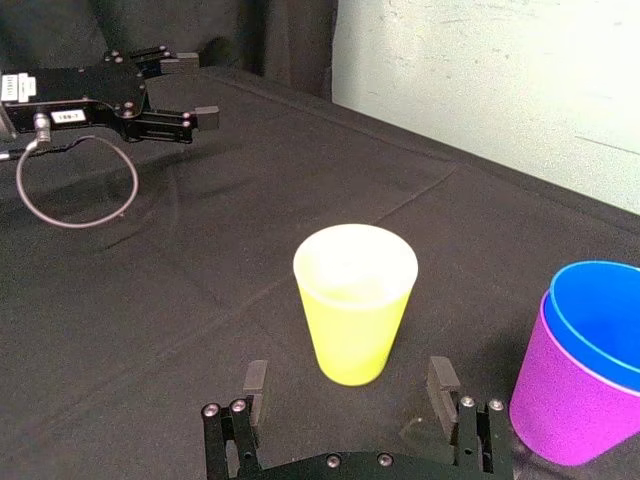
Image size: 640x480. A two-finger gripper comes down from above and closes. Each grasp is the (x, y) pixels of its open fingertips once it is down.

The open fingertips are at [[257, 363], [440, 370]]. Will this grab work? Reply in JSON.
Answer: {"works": false, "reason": "slips"}

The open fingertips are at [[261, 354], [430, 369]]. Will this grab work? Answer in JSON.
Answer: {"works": false, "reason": "slips"}

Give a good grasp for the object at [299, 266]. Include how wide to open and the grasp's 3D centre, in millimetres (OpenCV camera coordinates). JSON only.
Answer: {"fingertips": [[279, 297], [429, 305]], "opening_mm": 84, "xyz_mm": [17, 31, 221]}

